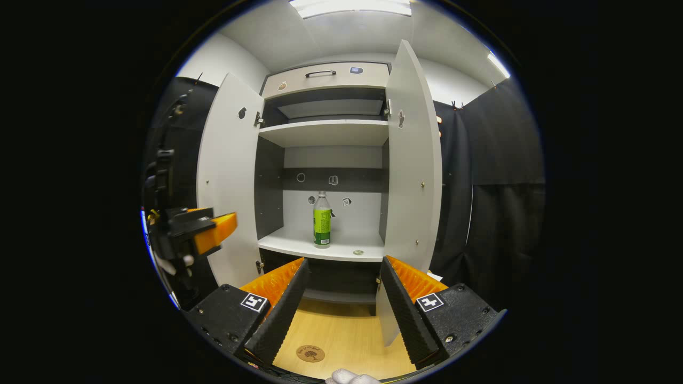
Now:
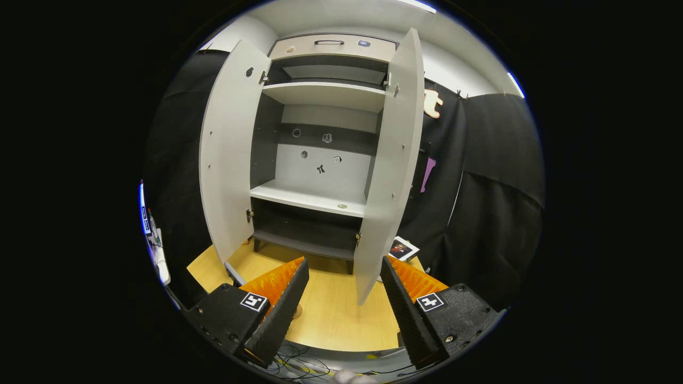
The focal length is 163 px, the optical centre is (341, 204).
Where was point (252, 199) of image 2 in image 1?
[260, 251]
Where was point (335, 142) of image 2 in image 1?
[342, 183]
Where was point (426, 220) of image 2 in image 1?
[445, 248]
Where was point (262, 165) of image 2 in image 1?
[268, 214]
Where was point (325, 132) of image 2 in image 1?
[330, 174]
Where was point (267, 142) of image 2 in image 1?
[271, 188]
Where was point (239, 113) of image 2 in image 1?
[236, 156]
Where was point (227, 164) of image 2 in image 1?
[228, 212]
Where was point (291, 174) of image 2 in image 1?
[300, 222]
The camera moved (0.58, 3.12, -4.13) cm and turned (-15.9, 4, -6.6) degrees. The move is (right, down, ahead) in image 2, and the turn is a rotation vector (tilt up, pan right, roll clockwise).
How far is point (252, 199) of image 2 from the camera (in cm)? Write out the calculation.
In image 1: (260, 251)
Lens distortion: too large to triangulate
Depth ≈ 62.0 cm
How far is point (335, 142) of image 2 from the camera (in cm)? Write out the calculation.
In image 1: (342, 183)
Lens distortion: too large to triangulate
Depth ≈ 73.1 cm
